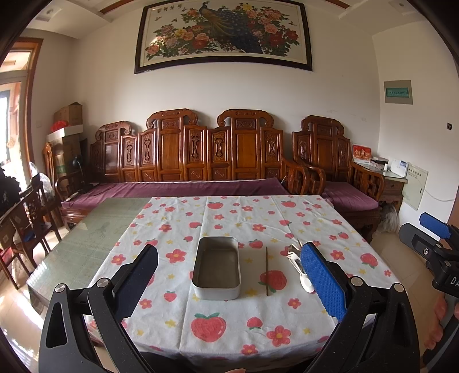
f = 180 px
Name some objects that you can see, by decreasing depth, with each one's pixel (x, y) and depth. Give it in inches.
carved wooden sofa: [175, 155]; 61.7 in
carved wooden sofa: [321, 146]; 60.7 in
metal rectangular container: [216, 276]; 18.5 in
white plastic fork: [305, 283]; 16.1 in
strawberry print tablecloth: [273, 322]; 12.8 in

